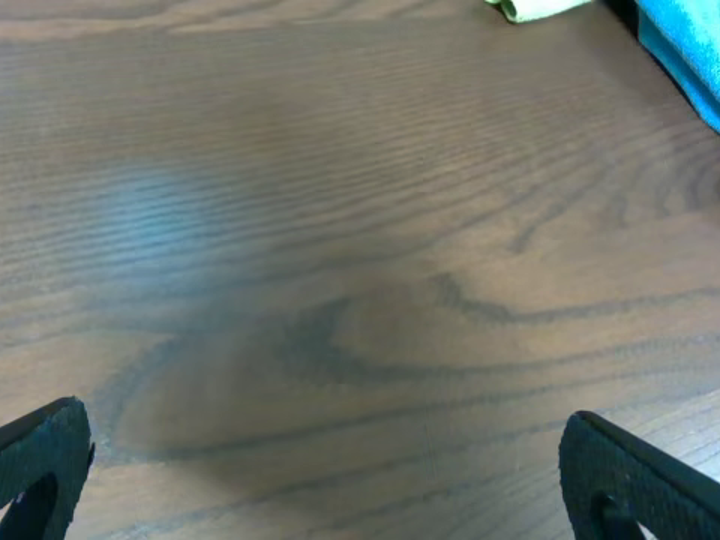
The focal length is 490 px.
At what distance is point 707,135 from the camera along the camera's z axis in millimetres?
350

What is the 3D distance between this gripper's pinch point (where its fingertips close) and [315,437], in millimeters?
112

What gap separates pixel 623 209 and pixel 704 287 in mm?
62

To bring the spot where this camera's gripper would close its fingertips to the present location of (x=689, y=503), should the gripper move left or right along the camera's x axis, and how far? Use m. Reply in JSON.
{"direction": "right", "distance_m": 0.051}

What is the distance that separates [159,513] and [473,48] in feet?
1.04

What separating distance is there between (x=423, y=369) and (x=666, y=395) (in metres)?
0.13

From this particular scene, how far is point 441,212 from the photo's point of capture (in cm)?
26.5

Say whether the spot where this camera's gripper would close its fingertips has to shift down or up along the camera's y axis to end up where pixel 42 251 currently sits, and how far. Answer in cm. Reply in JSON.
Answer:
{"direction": "up", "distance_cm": 4.3}

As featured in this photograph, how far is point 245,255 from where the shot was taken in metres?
0.23

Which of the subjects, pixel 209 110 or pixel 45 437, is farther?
pixel 209 110

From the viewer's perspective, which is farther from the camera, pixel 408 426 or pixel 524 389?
pixel 524 389

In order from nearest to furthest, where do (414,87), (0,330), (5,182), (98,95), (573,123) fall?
(0,330) < (5,182) < (98,95) < (414,87) < (573,123)

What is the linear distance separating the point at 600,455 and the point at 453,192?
20.2 centimetres

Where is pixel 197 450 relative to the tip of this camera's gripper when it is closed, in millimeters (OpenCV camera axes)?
(-56, 36, 92)

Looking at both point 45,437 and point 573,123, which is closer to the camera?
point 45,437

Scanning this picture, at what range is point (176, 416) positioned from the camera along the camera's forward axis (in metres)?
0.19

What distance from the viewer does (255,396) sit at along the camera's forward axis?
201 mm

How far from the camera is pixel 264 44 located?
0.28 meters

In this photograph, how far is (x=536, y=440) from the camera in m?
0.23

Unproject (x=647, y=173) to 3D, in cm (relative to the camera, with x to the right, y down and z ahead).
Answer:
(18.0, -6.1, 31.9)

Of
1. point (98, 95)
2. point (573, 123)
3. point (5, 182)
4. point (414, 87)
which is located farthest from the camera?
point (573, 123)

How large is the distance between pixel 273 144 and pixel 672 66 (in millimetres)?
296

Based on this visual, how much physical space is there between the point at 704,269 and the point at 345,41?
0.828 ft

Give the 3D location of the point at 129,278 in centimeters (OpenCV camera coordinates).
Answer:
(-10.1, 0.4, 20.6)

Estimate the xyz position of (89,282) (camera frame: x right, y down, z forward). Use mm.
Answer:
(-117, 6, 201)

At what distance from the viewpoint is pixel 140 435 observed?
0.600 ft

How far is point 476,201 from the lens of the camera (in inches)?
10.80
